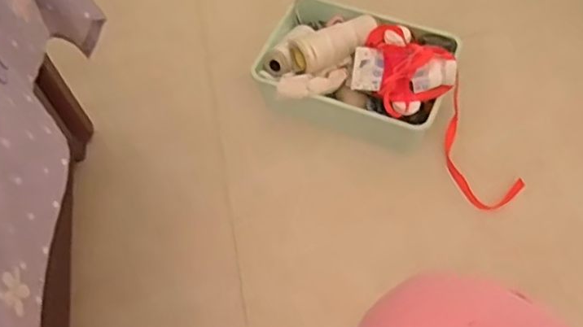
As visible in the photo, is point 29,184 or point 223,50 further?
point 223,50

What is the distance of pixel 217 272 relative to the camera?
0.914 metres

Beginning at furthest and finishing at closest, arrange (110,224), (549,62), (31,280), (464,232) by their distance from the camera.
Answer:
(549,62)
(110,224)
(464,232)
(31,280)

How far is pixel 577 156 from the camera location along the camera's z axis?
3.094 feet

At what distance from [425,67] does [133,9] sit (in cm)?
62.9

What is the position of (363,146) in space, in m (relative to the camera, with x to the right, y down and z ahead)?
(0.119, -0.029, 0.963)

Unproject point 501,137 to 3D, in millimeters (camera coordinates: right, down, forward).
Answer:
(367, -45, 1008)

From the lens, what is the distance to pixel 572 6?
1.115 metres

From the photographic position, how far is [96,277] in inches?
35.19

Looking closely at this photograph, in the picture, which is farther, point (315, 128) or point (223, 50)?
point (223, 50)

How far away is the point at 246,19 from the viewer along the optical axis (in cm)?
114.1

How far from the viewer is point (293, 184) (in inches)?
37.91

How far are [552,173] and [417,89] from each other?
0.871ft

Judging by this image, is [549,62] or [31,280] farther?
[549,62]

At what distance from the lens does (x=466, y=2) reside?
1162 millimetres

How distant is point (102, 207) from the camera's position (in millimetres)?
981

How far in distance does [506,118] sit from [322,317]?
19.19 inches

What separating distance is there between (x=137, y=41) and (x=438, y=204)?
656mm

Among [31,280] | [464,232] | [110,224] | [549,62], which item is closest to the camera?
[31,280]

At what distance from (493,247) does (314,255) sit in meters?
0.267

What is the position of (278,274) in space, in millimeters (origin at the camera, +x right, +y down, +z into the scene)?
(-19, 169, 898)

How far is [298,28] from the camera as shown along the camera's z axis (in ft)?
3.420

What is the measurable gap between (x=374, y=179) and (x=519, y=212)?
0.229 m
